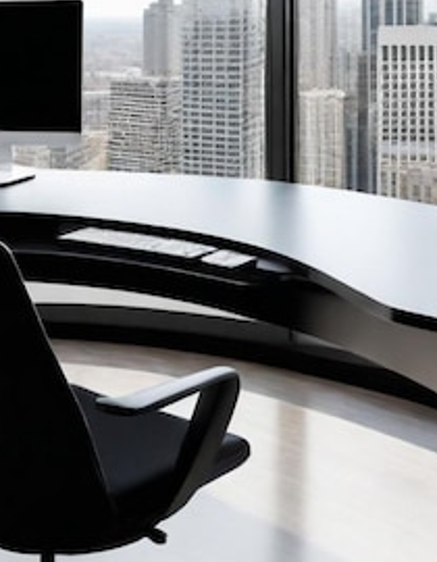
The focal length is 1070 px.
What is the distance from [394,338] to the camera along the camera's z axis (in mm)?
2113

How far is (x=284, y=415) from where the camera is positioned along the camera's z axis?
11.6 feet

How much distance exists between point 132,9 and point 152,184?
59.1 inches

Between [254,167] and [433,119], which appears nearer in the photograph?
[433,119]

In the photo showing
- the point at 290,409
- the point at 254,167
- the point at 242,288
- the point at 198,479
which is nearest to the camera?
the point at 198,479

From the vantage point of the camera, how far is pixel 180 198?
286 cm

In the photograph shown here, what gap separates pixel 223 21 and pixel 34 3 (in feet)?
4.13

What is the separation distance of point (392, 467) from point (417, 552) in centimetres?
52

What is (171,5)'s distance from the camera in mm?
4310

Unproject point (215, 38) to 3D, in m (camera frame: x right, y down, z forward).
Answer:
(-0.01, -0.98, 4.25)

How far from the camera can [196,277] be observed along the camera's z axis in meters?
2.44

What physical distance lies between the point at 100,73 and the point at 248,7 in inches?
28.7

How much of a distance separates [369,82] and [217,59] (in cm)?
74

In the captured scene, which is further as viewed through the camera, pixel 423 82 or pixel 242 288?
pixel 423 82

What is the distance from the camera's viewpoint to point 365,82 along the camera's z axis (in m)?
3.80

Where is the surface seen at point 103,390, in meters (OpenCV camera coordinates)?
(-0.40, 0.37, 3.77)

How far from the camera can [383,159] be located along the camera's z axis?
3.78 m

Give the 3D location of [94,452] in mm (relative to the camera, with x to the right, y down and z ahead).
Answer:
(-186, 256, 1644)

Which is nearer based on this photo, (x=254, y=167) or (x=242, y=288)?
(x=242, y=288)

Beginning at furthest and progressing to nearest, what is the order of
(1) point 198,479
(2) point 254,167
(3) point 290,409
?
(2) point 254,167 > (3) point 290,409 > (1) point 198,479

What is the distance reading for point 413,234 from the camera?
2327mm

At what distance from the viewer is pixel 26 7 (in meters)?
3.13

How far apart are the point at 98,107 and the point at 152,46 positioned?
1.18 feet
